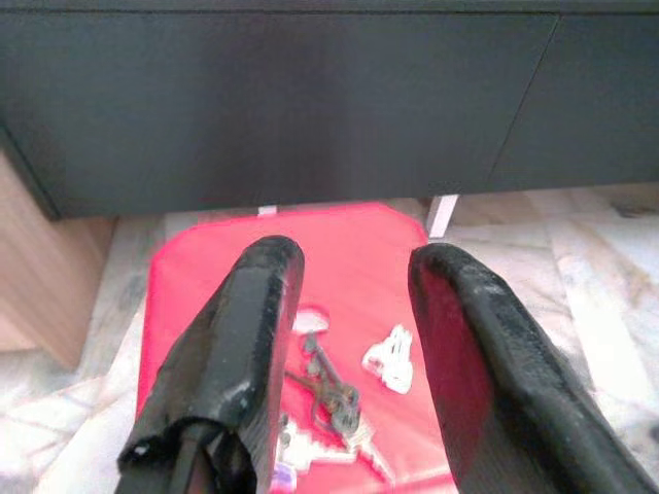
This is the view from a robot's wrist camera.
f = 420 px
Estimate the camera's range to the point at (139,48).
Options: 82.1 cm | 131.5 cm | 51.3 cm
51.3 cm
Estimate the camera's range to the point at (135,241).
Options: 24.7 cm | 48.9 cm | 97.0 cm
97.0 cm
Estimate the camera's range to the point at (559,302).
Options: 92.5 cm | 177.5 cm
92.5 cm
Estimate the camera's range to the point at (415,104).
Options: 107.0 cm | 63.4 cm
63.4 cm
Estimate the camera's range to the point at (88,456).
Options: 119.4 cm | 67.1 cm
67.1 cm
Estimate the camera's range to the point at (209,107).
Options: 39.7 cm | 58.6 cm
58.6 cm
